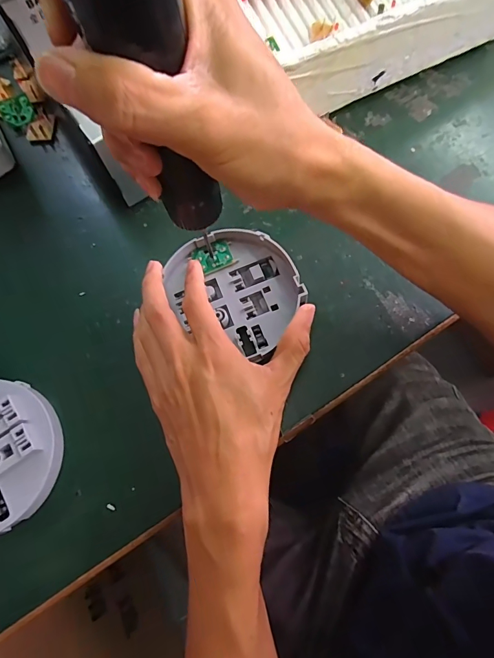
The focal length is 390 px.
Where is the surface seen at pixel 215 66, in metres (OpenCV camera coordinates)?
(-0.012, -0.097, 0.146)

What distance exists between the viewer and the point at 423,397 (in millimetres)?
498

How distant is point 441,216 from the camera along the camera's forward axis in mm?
193

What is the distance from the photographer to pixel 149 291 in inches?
10.79

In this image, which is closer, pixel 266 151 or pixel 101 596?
pixel 266 151

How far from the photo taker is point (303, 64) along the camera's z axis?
28.2 centimetres

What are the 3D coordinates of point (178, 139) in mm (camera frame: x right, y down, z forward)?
(-25, -69, 144)

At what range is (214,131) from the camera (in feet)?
0.478

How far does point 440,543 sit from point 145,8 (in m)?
0.449

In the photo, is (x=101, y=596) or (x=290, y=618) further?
(x=101, y=596)

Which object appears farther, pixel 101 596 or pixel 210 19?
pixel 101 596

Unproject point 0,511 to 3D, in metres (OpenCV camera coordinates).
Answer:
(-0.164, 0.122, 0.262)

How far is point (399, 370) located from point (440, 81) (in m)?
0.326

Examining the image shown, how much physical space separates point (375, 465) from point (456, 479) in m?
0.086

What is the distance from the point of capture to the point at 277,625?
0.403m

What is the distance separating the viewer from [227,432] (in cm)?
23.6

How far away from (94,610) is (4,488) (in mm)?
517

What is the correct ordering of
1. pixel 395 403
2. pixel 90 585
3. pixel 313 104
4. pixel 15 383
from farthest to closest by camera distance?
1. pixel 90 585
2. pixel 395 403
3. pixel 313 104
4. pixel 15 383

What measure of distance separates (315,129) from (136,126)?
0.077 m

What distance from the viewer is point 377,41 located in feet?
0.987

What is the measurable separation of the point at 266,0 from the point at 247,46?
293 mm

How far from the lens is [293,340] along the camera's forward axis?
26.2 centimetres

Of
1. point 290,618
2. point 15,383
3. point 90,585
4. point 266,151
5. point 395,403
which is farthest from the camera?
point 90,585
